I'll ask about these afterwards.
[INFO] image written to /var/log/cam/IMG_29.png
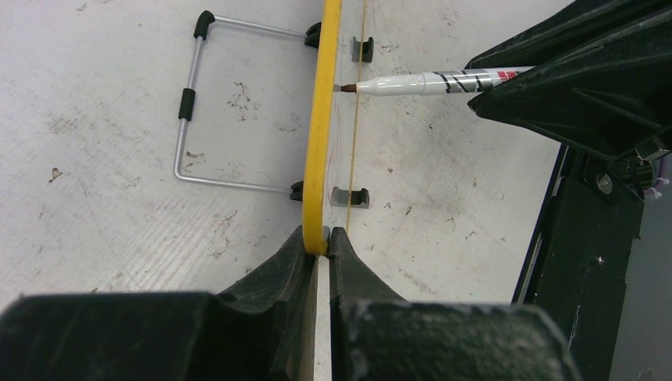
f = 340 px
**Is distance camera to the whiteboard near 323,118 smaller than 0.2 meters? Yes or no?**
yes

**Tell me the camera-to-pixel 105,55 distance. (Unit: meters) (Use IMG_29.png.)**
0.278

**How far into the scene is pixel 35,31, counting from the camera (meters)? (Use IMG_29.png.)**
0.264

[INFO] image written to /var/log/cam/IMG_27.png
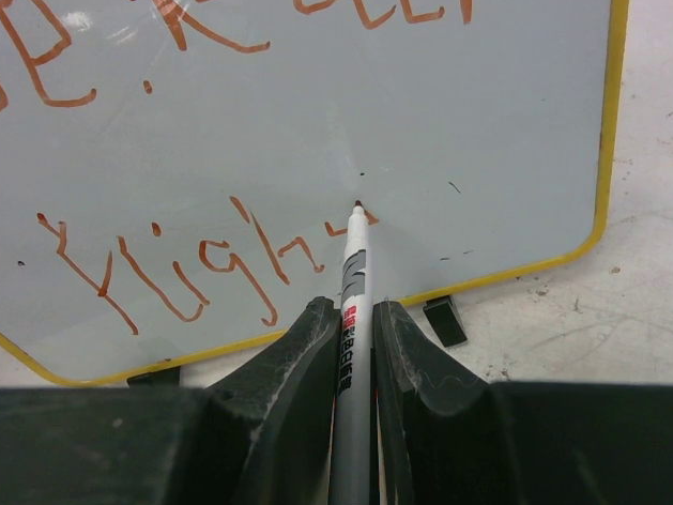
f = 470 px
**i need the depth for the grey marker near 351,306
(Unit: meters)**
0.136

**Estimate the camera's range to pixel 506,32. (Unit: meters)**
0.152

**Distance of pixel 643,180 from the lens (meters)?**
0.253

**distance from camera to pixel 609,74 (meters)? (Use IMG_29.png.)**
0.135

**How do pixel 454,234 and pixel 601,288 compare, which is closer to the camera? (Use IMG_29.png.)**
pixel 454,234

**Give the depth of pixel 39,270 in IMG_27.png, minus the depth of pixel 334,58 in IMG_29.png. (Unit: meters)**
0.108

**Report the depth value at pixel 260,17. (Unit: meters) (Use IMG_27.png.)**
0.148

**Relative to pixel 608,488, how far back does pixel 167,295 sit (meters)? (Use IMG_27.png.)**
0.199

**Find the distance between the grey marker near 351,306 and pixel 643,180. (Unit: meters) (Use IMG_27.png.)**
0.215

